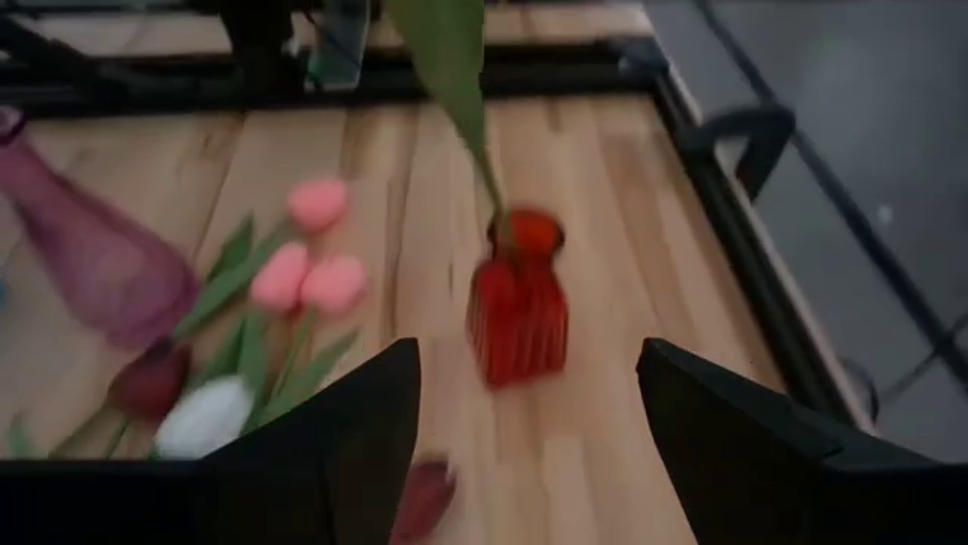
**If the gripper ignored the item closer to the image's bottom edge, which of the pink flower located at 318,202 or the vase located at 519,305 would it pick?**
the pink flower

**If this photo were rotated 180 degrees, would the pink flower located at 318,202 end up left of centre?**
no

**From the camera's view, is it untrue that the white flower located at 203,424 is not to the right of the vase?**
no

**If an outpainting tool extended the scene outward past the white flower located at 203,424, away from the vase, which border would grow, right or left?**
left

